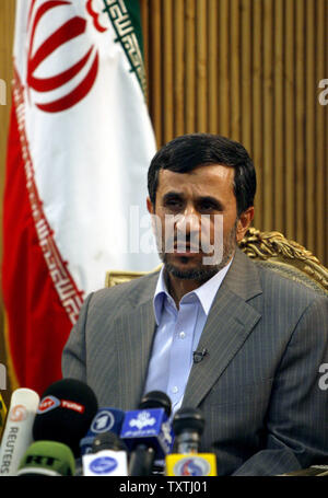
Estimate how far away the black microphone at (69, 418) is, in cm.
592.8
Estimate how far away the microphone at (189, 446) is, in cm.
584.9
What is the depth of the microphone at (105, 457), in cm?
584.4
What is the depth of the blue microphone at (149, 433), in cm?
588.7
